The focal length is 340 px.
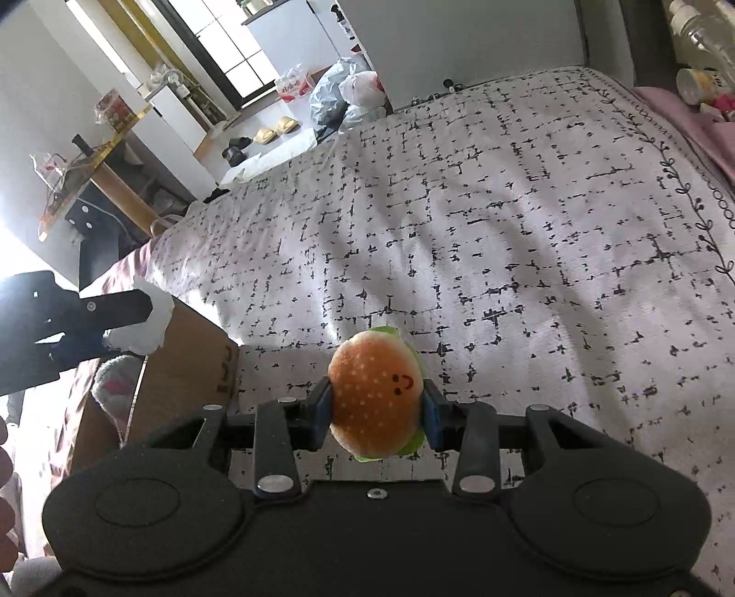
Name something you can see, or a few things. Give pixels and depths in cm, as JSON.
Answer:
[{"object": "little burger plush", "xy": [375, 395], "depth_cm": 11.6}, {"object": "box", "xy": [193, 368], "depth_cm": 24.6}]

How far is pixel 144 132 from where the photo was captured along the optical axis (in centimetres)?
119.8

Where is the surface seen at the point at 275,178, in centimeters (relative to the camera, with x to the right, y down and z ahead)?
(-15.3, -18.9, 47.8)

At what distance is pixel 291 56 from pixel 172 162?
119.2 centimetres

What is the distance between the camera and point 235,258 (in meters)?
0.404

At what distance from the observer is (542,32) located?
0.881 m

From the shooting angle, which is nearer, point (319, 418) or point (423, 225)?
point (319, 418)

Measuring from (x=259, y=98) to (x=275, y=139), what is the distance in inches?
49.03

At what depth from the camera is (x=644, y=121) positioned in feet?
0.774

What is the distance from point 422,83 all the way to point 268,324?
4.021ft

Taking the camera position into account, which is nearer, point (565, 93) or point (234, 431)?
point (234, 431)

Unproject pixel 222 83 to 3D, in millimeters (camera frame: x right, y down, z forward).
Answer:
(-1339, -1914, 2301)

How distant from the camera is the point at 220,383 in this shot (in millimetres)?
270

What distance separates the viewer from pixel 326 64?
6.353 feet

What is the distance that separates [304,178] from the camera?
444 millimetres

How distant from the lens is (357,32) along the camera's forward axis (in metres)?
0.947

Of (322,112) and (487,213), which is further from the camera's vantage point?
(322,112)

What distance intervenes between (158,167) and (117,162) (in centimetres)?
25.9
